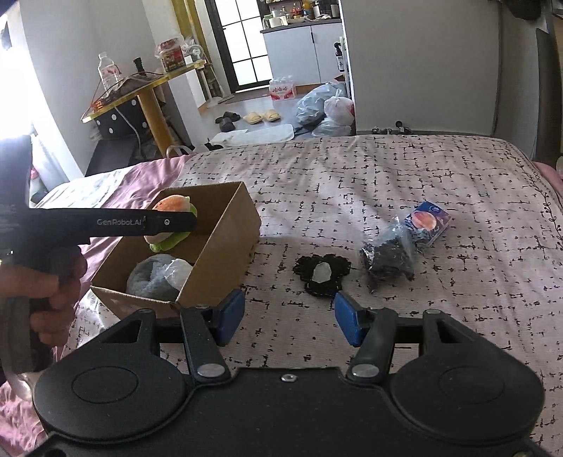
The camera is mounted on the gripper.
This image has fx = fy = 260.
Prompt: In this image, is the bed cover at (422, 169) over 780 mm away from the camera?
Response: No.

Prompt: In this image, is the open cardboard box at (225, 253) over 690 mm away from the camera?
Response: No.

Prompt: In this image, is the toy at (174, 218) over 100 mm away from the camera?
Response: Yes.

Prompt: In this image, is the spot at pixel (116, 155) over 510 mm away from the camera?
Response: Yes.

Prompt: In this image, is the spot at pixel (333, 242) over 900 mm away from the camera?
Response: No.

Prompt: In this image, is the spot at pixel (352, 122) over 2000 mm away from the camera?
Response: No.

